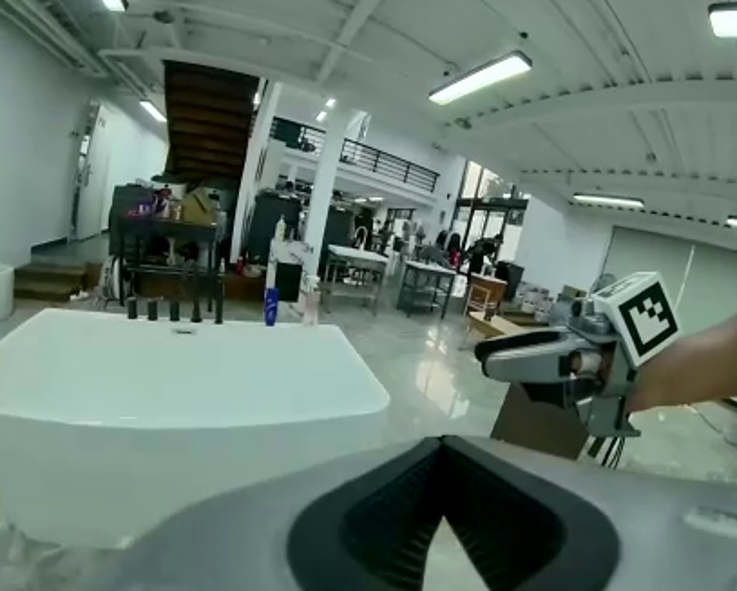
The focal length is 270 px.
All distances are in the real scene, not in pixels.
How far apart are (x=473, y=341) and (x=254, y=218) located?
322.5cm

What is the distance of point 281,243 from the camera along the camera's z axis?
2.942m

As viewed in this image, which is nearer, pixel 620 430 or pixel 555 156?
pixel 620 430

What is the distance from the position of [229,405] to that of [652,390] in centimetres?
92.8

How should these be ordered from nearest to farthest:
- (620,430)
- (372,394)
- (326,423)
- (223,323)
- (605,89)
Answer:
(620,430) → (326,423) → (372,394) → (223,323) → (605,89)

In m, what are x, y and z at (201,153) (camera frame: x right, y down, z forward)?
(-2.830, -2.317, 4.127)

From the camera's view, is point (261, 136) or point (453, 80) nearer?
point (453, 80)

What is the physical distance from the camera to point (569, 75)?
5.263ft

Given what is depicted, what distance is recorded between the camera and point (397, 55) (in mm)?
2287

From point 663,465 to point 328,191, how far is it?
4464mm

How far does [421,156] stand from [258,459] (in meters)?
6.736

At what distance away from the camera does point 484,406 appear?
6.392 ft

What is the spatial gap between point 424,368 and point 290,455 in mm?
1908

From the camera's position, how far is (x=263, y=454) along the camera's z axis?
725 millimetres

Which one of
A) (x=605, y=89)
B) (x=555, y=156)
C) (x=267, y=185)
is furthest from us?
(x=267, y=185)

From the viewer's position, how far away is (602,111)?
1578 mm

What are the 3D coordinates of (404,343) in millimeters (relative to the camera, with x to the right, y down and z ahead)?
(396, 538, 3021)

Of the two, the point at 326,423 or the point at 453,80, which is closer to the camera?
the point at 326,423

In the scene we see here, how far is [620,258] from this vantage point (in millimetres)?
4133

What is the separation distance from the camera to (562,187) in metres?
4.094

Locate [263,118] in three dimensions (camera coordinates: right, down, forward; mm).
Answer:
(-1400, -2205, 3167)

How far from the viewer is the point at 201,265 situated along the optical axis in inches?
128.64

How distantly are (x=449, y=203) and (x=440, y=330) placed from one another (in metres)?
3.535
